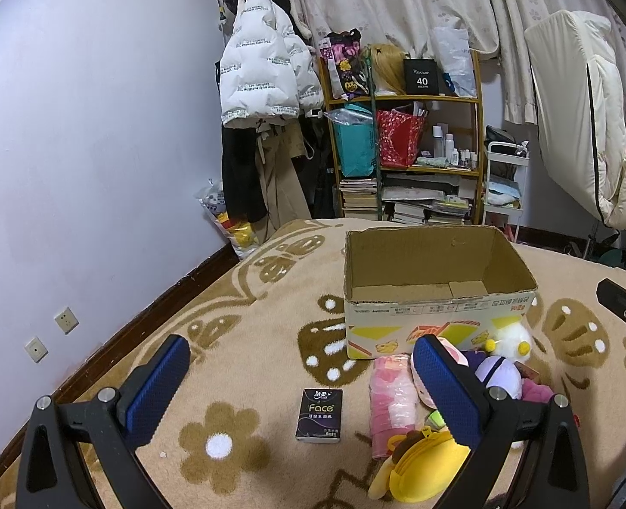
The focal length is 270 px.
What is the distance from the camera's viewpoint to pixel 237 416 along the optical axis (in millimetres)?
270

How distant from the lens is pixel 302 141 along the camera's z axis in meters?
1.20

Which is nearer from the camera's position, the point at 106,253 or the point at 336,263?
the point at 336,263

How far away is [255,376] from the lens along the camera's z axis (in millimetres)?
322

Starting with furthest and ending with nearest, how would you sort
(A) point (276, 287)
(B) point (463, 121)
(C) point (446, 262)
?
(B) point (463, 121) > (A) point (276, 287) > (C) point (446, 262)

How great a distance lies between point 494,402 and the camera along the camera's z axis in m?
0.06

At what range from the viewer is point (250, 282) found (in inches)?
20.87

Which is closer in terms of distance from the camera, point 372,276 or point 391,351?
point 391,351

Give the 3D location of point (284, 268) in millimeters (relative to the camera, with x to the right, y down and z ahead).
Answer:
(-59, 30, 554)

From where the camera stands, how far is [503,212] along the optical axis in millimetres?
942

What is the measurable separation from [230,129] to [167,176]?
0.36 meters

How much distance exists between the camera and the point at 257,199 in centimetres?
120.5

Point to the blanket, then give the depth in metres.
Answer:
(263, 324), 0.402 metres

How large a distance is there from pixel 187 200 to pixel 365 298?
1.08 metres

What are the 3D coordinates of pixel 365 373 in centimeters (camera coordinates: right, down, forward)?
(6.9, 15.2, 31.3)

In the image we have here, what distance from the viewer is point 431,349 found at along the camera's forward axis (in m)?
0.09

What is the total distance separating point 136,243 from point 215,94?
872mm

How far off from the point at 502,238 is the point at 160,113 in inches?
51.69
